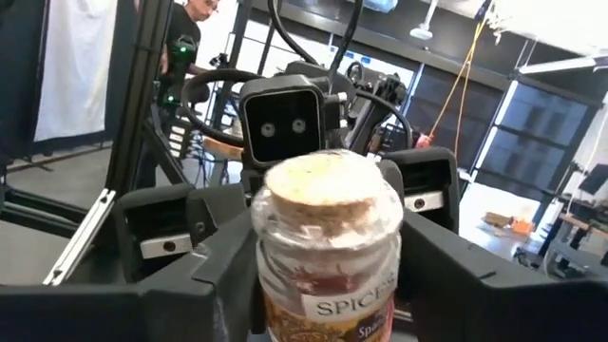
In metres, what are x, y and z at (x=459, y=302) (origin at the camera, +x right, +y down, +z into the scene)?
(0.033, 0.029, 0.066)

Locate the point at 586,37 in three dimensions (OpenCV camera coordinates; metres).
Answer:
(2.977, -1.377, 3.227)

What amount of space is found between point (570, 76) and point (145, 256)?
16.075 ft

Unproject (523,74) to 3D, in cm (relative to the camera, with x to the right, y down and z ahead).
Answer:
(261.8, -111.7, 364.5)

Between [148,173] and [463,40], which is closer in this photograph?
[148,173]

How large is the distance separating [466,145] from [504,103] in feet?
2.191

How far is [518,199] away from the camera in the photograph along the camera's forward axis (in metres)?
3.946

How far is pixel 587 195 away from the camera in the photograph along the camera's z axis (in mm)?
3091

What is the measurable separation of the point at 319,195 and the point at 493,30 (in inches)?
175.50

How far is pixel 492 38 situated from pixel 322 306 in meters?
4.453

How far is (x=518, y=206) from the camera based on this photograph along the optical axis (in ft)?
12.967

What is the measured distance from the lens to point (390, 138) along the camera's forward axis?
3.021m

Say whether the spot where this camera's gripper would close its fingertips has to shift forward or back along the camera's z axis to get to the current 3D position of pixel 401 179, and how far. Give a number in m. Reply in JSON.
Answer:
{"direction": "forward", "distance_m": 0.048}

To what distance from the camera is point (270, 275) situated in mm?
76

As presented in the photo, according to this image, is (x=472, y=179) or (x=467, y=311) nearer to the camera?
(x=467, y=311)

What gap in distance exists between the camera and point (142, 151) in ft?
1.722

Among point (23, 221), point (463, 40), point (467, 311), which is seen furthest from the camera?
point (463, 40)

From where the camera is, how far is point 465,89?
3.746 m

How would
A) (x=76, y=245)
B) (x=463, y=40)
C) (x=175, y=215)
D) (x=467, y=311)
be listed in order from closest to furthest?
(x=467, y=311) < (x=175, y=215) < (x=76, y=245) < (x=463, y=40)

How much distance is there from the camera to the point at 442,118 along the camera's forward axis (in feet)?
12.587

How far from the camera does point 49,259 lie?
0.470m

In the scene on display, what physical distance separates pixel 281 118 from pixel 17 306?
150 mm

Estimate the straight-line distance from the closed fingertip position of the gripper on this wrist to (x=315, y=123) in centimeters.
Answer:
8.4

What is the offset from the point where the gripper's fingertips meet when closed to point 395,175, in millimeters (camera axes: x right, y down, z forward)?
(35, -15, 46)

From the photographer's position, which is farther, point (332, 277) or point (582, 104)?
point (582, 104)

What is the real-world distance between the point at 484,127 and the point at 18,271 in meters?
4.347

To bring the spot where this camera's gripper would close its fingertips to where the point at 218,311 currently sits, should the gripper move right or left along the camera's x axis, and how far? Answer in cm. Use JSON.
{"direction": "left", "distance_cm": 2.8}
